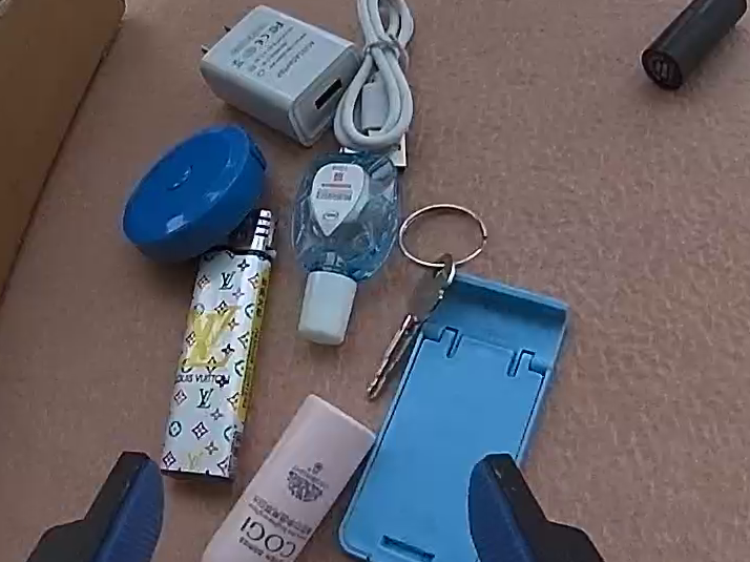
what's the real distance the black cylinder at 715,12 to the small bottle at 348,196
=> ~142 mm
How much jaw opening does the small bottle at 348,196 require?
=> About 27 mm.
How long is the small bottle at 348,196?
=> 55 mm end to end.
